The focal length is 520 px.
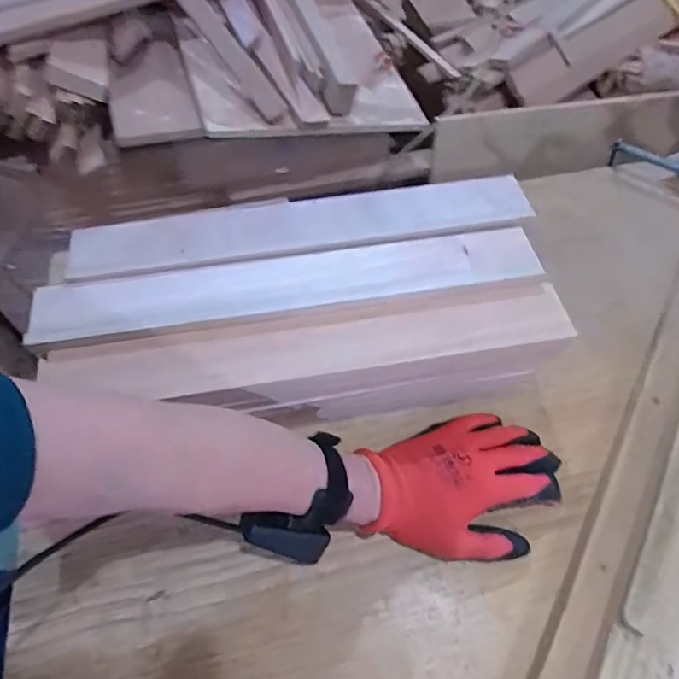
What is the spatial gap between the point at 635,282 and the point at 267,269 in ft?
1.404

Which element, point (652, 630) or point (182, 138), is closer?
point (652, 630)

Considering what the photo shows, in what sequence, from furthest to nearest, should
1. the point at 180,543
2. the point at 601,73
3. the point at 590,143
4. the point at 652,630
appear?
1. the point at 601,73
2. the point at 590,143
3. the point at 180,543
4. the point at 652,630

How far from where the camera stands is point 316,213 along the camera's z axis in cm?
49.1

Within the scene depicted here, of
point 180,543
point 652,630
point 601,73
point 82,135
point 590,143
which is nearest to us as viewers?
point 652,630

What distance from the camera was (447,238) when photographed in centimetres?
49.0

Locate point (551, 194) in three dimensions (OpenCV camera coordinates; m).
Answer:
(0.287, -0.197, 0.702)

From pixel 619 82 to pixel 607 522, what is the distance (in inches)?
44.39

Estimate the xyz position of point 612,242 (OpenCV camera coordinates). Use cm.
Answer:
(33.9, -12.0, 64.2)

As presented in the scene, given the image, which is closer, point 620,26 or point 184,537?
point 184,537

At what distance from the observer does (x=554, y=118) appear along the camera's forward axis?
1.007 meters

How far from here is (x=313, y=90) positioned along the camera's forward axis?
0.970m

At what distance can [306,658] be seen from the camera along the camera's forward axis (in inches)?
15.91

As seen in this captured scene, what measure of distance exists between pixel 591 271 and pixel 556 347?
208mm

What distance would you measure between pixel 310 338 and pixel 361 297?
0.197 ft

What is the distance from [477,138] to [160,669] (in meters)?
0.987

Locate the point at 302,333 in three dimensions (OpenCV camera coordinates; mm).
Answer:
(-31, -5, 443)

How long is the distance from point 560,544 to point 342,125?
768mm

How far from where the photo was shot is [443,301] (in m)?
0.460

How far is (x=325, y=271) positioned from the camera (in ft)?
1.534

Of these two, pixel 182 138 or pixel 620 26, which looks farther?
pixel 620 26

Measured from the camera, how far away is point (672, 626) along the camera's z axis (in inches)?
15.09

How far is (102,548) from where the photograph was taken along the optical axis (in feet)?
1.468
